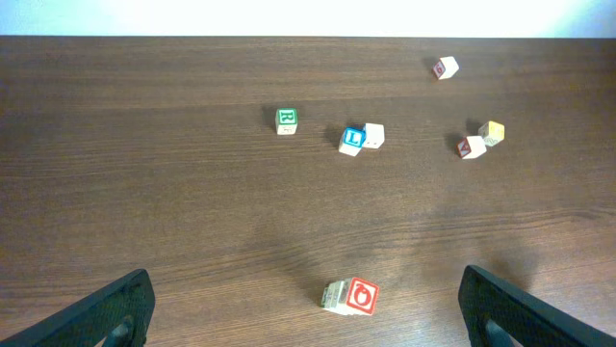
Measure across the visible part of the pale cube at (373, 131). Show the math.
Physical size ~ 3.9 cm
Edge pixels: (373, 123), (373, 147)
Apparent size = 147 - 123 = 24 px
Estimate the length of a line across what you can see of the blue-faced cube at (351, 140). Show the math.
Physical size ~ 4.2 cm
Edge pixels: (347, 154), (356, 129)
Apparent size = sqrt((356 - 347)**2 + (154 - 129)**2) = 27 px
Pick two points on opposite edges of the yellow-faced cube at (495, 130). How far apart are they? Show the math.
Physical size ~ 4.4 cm
Edge pixels: (483, 139), (503, 125)
Apparent size = sqrt((503 - 483)**2 + (139 - 125)**2) = 24 px
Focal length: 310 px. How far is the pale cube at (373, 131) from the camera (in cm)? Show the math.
Distance = focal length * physical size / apparent size = 310 * 3.9 / 24 = 50.4 cm
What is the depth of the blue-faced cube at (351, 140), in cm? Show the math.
Distance = focal length * physical size / apparent size = 310 * 4.2 / 27 = 48.2 cm
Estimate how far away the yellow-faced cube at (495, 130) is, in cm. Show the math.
Distance = focal length * physical size / apparent size = 310 * 4.4 / 24 = 56.8 cm
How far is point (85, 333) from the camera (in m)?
0.067
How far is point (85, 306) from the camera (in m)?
0.069
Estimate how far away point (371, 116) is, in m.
0.561
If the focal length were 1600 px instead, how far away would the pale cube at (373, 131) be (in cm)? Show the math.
Distance = focal length * physical size / apparent size = 1600 * 3.9 / 24 = 260.0 cm
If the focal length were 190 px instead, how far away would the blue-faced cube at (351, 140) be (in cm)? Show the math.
Distance = focal length * physical size / apparent size = 190 * 4.2 / 27 = 29.6 cm
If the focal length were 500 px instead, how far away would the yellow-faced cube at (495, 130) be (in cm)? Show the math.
Distance = focal length * physical size / apparent size = 500 * 4.4 / 24 = 91.7 cm
